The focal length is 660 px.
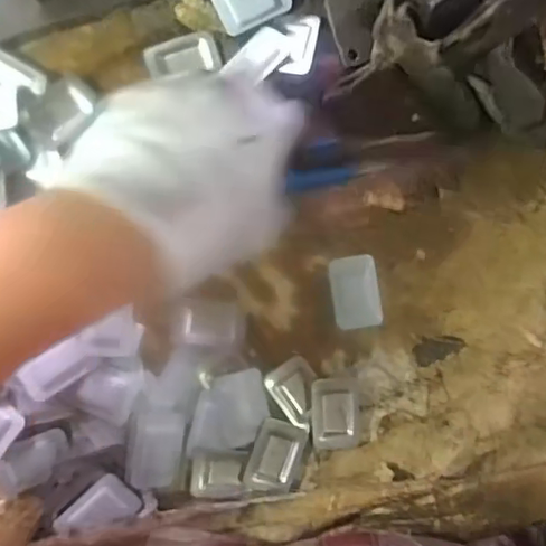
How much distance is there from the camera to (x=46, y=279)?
262mm

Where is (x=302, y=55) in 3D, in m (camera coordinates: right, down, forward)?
(0.017, -0.119, 0.366)

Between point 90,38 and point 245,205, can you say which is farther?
point 90,38

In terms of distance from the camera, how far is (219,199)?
0.281 metres

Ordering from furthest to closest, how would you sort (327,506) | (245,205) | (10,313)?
(327,506) > (245,205) > (10,313)

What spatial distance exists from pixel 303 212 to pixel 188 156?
0.107 meters

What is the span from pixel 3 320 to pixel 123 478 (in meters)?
0.135

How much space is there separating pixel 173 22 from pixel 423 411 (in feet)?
0.838

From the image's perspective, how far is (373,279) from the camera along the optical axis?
36.8 cm

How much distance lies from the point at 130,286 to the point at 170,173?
0.163 feet

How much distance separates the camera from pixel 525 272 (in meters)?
0.365

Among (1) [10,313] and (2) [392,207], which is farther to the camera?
(2) [392,207]

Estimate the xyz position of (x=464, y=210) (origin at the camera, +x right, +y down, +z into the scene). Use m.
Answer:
(0.109, -0.035, 0.364)

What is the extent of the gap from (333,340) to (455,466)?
3.84 inches

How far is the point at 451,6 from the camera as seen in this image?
0.330m

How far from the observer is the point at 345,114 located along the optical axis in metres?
0.365

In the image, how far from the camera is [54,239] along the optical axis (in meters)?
0.260

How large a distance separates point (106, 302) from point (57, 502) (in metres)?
0.145

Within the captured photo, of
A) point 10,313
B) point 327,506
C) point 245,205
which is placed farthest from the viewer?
point 327,506

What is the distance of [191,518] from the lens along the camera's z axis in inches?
14.06

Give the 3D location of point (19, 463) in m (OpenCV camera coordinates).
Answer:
(-0.133, 0.101, 0.366)

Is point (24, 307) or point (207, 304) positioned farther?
point (207, 304)

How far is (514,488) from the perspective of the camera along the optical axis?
1.074ft
